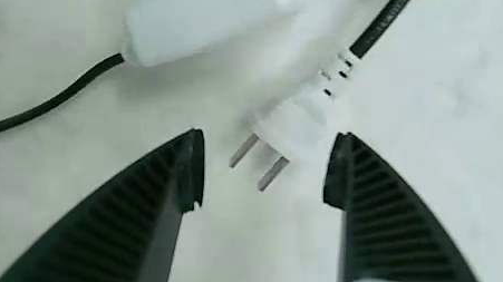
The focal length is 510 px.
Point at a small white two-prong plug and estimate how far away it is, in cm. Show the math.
Pixel: (297, 123)
Endpoints: (284, 99), (319, 145)
Span in the image = √((319 − 284)² + (145 − 99)²) = 58 px
True span ≈ 1.9 cm
Distance from the camera = focal length × true span ÷ span in the image = 510 × 1.9 ÷ 58 = 16.7 cm
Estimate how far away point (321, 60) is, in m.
0.169
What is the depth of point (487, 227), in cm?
16.7
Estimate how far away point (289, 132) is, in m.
0.165
